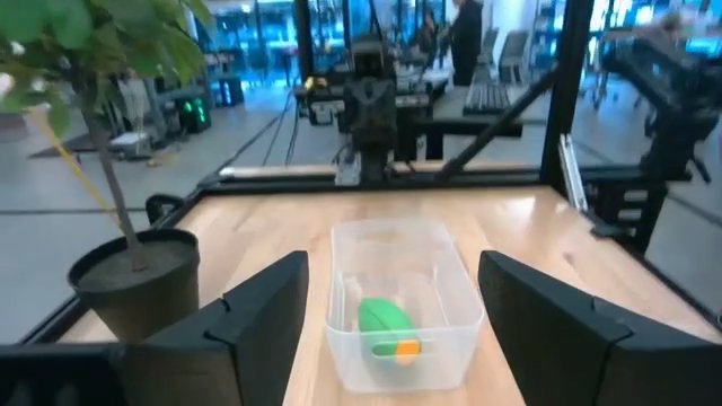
| the potted plant at (x=73, y=41) along-axis distance ahead of gripper | 6in |
| TCP lateral offset to the potted plant at (x=73, y=41) | left by 8in |
